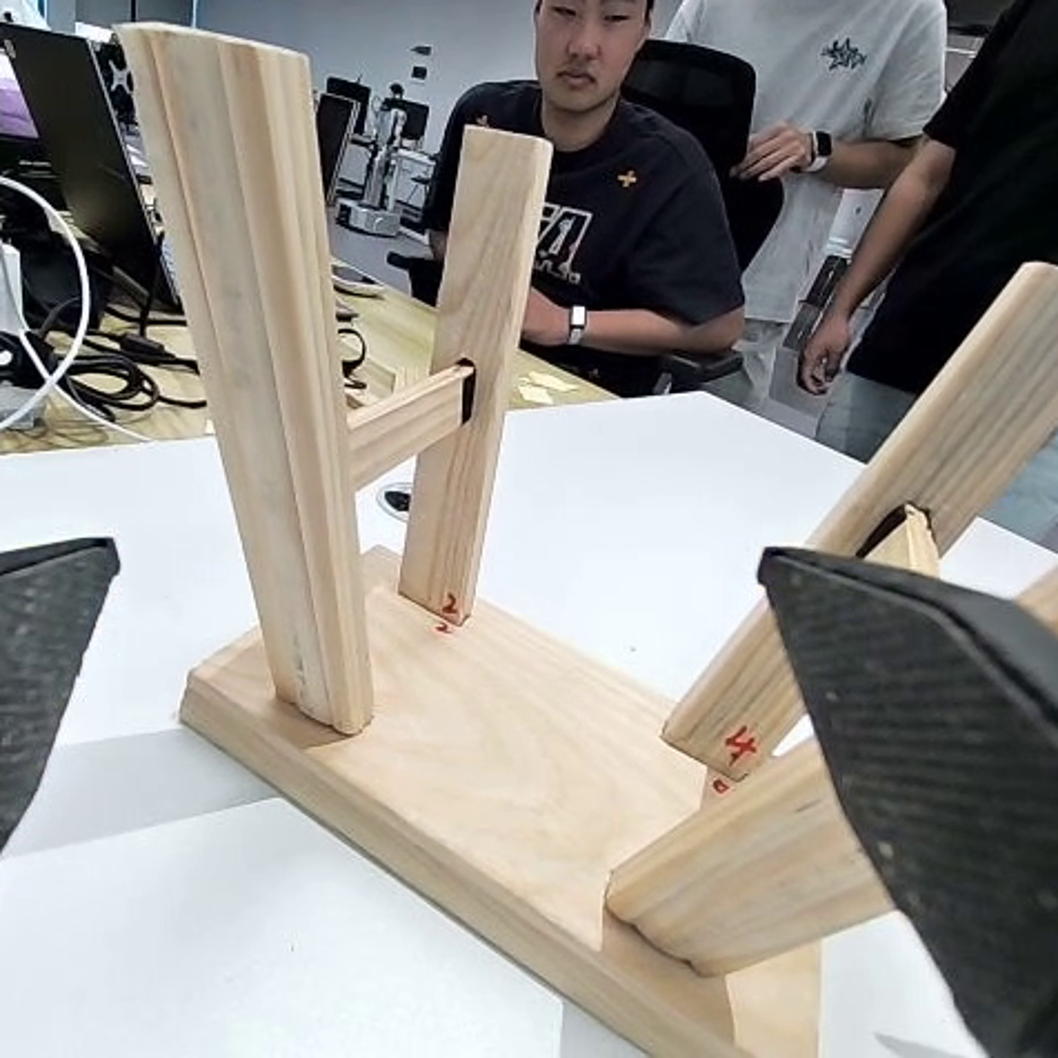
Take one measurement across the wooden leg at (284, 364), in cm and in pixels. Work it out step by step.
Real span ≈ 20.8 cm
Edge pixels: (212, 37), (364, 725)
Span in the image = √((364 - 212)² + (725 - 37)²) = 705 px
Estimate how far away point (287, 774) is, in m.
0.252
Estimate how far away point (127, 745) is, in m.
0.259
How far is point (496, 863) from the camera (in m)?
0.223
